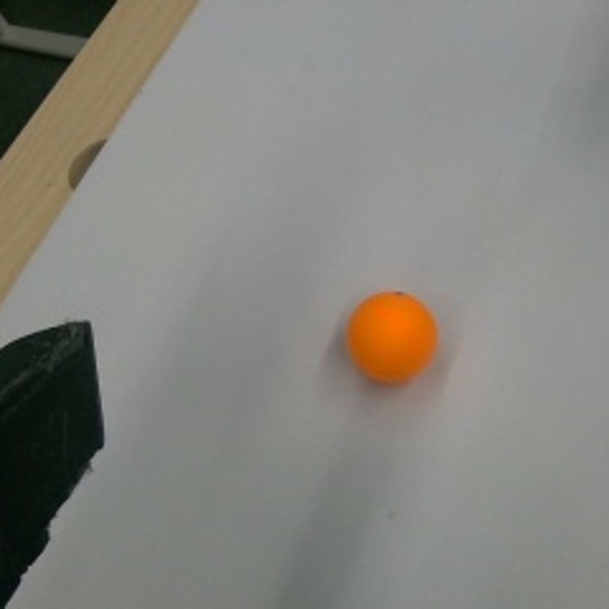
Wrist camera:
**Question:** Before I do anything, I need to know how wide the orange ball seen at (392, 333) is. Use m.
**Answer:** Around 0.04 meters.

